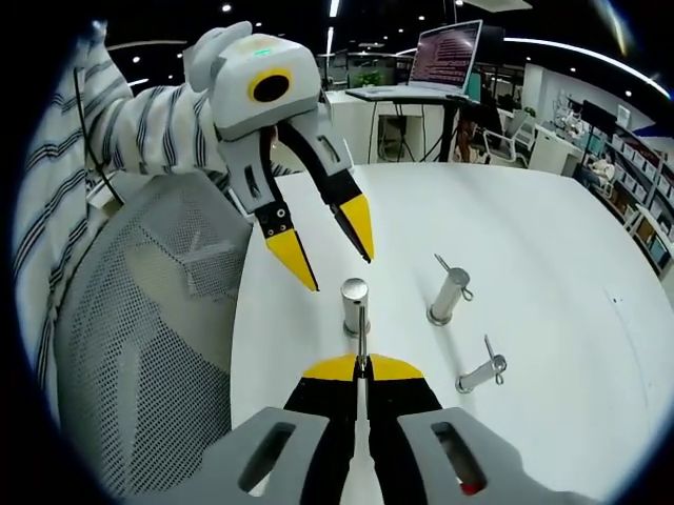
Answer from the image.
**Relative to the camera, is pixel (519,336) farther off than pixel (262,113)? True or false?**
true

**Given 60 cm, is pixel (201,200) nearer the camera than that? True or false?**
true

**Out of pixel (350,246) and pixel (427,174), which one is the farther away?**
pixel (427,174)

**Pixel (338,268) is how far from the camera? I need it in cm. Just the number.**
26.2

